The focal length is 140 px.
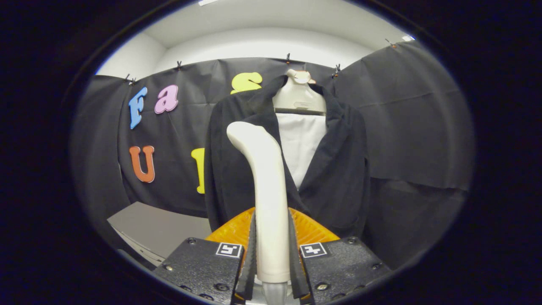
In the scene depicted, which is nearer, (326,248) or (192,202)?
(326,248)

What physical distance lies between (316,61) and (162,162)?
1320mm

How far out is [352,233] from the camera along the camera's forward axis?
271 millimetres

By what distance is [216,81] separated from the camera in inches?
25.03

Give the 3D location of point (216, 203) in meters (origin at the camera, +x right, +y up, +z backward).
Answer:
(-0.134, -0.129, -0.276)

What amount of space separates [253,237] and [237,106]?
270mm

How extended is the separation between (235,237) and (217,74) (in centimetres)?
89.4

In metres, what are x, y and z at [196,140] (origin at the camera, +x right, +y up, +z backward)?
(-0.430, 0.093, -0.660)

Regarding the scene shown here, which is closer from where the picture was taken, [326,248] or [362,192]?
[326,248]

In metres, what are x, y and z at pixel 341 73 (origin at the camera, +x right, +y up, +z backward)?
(0.450, 0.629, -0.675)

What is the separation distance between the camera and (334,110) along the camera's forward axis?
28.0 cm

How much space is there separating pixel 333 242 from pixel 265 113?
0.841ft

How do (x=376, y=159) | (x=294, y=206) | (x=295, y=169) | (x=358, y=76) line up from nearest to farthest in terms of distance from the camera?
(x=294, y=206) → (x=295, y=169) → (x=376, y=159) → (x=358, y=76)

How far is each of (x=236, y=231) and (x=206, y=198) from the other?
0.774ft

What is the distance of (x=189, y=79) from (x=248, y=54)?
0.423m

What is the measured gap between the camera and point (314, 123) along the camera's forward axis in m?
0.281

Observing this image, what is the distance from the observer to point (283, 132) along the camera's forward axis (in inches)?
10.71

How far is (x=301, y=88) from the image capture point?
30.1 cm

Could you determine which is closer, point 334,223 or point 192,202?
point 334,223

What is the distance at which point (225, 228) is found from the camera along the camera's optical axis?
0.090 m

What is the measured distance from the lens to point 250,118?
0.810ft

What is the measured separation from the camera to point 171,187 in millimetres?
655

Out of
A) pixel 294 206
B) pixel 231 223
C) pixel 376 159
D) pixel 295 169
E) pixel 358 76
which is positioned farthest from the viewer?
pixel 358 76
